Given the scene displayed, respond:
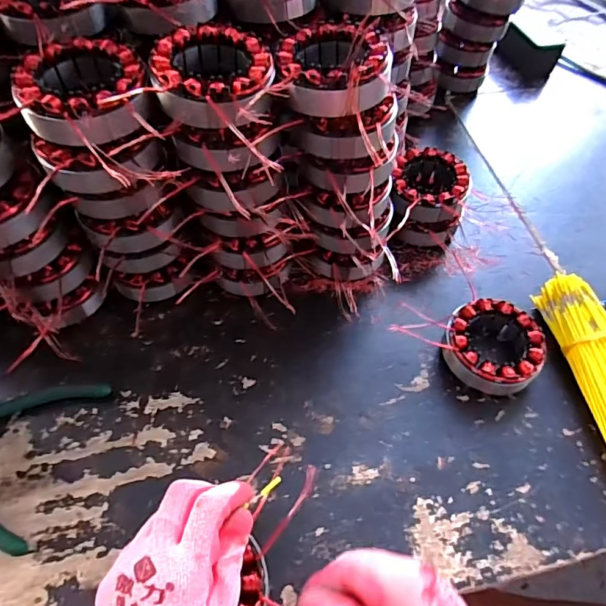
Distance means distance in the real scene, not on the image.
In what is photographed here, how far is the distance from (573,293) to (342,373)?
0.24 metres

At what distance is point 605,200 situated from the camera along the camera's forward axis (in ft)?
1.97

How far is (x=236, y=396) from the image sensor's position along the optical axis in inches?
17.02

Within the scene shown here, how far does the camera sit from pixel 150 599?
26.2cm

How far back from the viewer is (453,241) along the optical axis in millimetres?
535

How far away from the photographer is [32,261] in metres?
0.39

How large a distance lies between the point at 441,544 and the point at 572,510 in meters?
0.11

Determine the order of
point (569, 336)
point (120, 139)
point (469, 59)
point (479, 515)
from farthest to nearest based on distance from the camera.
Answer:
point (469, 59) → point (569, 336) → point (479, 515) → point (120, 139)

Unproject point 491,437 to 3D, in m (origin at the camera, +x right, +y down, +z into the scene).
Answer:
(0.166, 0.119, 0.417)

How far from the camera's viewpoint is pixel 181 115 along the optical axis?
0.32m

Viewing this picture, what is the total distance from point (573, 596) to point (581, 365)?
0.63m

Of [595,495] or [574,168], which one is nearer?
[595,495]

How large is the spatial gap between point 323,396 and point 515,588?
67.7cm

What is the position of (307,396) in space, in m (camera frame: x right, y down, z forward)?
(0.005, 0.085, 0.434)

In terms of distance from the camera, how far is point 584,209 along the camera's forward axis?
582 millimetres

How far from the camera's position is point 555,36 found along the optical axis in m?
0.80

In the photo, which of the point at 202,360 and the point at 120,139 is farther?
the point at 202,360

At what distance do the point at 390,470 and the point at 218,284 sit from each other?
24.8 centimetres

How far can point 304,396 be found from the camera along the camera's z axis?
0.43 meters

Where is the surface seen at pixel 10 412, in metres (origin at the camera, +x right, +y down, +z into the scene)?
(-0.252, 0.094, 0.416)

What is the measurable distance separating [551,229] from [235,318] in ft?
1.26

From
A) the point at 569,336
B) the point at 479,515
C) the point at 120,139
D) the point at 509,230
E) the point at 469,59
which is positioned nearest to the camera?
the point at 120,139

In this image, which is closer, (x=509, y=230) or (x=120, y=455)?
(x=120, y=455)
